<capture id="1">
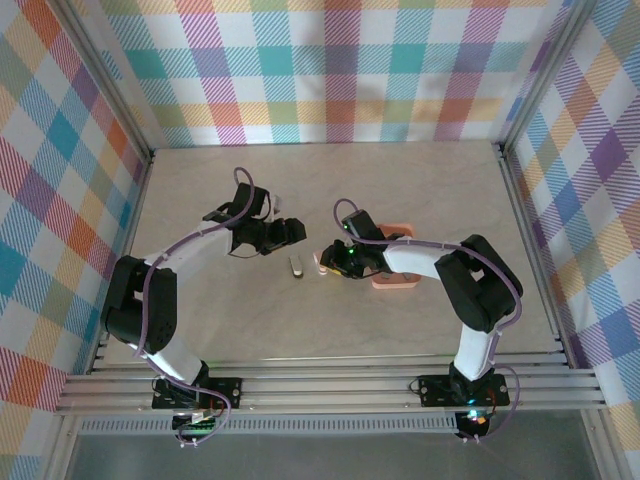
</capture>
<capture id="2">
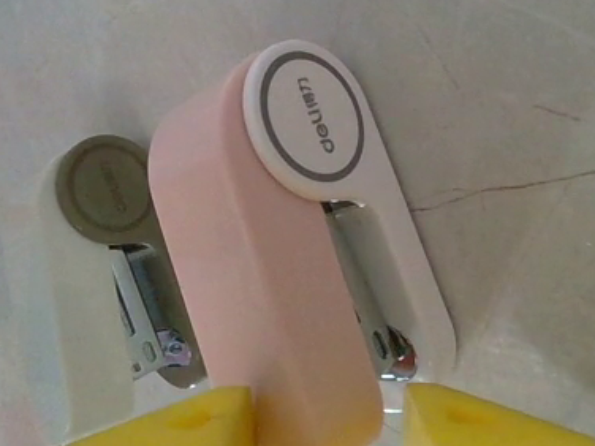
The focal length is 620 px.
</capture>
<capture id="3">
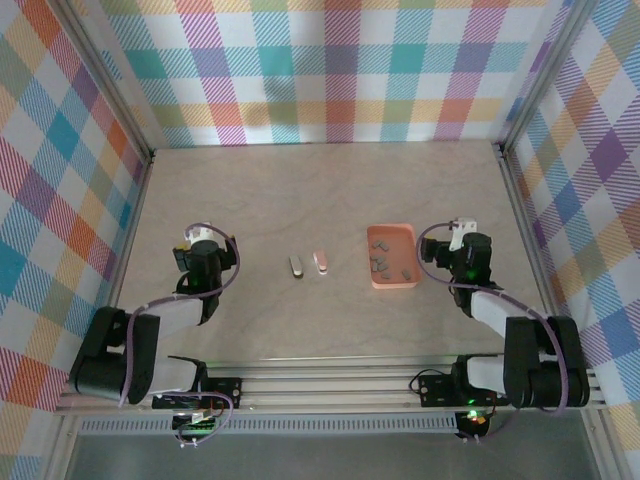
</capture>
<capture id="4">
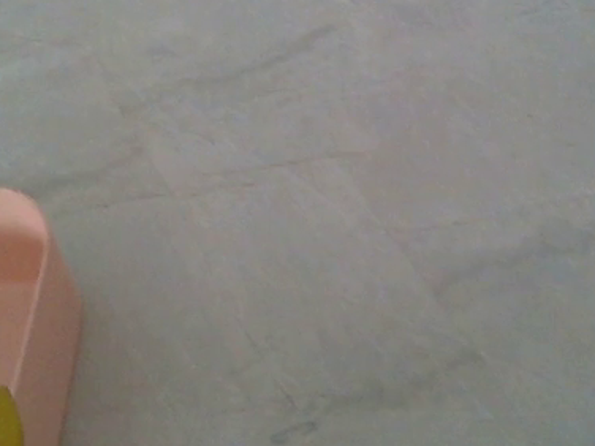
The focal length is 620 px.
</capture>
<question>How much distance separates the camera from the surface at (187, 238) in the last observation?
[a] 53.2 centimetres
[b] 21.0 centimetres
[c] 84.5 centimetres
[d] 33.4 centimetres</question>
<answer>b</answer>
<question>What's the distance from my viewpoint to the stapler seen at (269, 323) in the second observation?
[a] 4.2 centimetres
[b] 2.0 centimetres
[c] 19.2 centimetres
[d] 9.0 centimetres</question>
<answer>d</answer>
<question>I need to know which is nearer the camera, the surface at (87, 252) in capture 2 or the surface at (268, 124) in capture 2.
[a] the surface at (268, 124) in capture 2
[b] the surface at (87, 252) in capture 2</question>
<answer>a</answer>
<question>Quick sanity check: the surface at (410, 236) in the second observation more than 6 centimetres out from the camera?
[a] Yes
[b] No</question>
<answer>a</answer>
